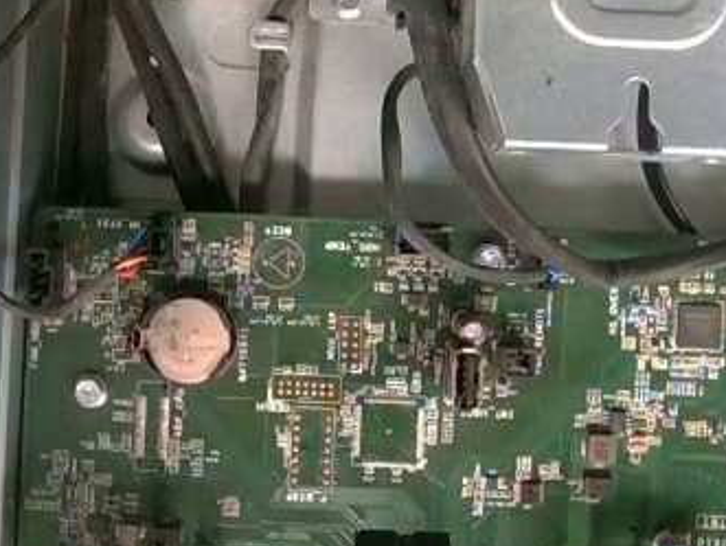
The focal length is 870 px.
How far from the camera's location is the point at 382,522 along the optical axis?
0.212 m

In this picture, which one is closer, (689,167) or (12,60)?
(12,60)

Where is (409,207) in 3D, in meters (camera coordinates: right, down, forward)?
(0.011, -0.016, 0.217)

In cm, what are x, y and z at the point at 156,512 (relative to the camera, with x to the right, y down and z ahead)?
(-5.0, 5.7, 21.1)

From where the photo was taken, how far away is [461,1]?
141mm

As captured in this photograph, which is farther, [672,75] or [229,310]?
[229,310]

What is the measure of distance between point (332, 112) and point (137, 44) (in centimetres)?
5.2

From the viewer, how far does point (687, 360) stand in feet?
0.696

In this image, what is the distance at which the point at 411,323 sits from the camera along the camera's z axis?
21.1 cm

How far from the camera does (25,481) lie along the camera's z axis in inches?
8.29

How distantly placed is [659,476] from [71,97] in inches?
6.85

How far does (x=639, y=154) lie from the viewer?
0.431 feet

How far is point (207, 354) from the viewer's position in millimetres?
204

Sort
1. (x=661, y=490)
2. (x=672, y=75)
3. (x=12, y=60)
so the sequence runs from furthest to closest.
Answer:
(x=661, y=490) > (x=12, y=60) > (x=672, y=75)

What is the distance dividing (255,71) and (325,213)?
4.2cm

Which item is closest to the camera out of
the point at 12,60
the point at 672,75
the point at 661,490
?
the point at 672,75

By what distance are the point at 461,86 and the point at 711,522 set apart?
13.5cm

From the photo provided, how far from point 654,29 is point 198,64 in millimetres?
132

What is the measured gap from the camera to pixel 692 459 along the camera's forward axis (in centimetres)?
21.3

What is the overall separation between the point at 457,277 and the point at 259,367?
5.2 cm

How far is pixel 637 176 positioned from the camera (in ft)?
0.725

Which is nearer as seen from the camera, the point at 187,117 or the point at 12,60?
the point at 12,60

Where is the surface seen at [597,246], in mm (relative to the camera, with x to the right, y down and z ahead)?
(56, -6, 210)
